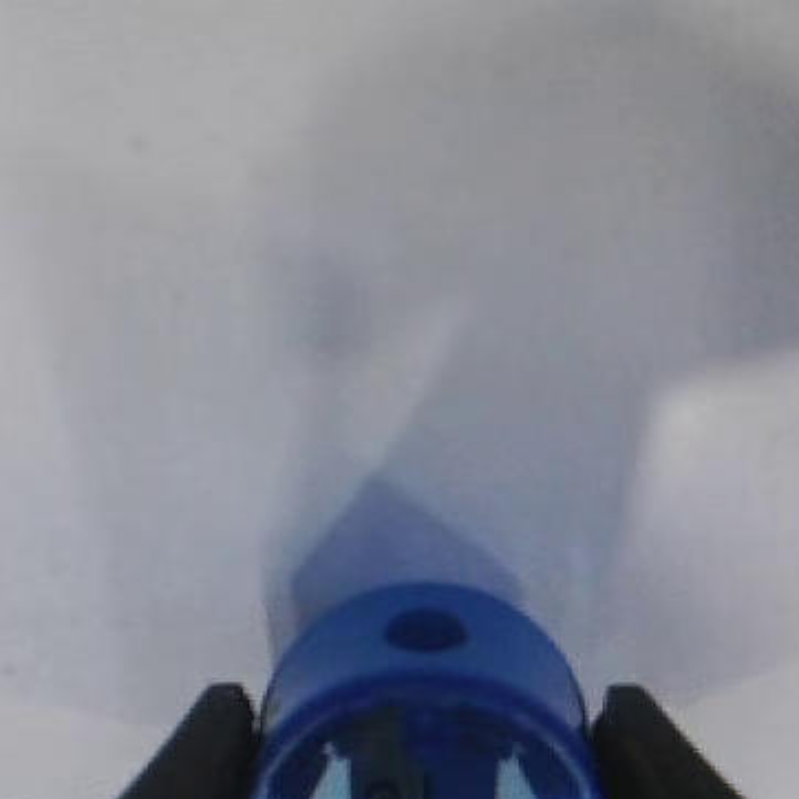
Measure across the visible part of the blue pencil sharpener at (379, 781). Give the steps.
True size ≈ 3.1 cm
Opposite edges: (257, 781), (594, 781)
Size in the image = 594 − 257 = 337 px
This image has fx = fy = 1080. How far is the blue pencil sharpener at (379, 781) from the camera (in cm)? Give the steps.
Distance = focal length × true size ÷ size in the image = 1080 × 3.1 ÷ 337 = 9.9 cm
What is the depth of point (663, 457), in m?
0.113
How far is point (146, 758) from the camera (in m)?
0.132
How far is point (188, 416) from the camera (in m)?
0.110
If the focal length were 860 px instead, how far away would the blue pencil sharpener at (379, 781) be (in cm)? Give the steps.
Distance = focal length × true size ÷ size in the image = 860 × 3.1 ÷ 337 = 7.9 cm
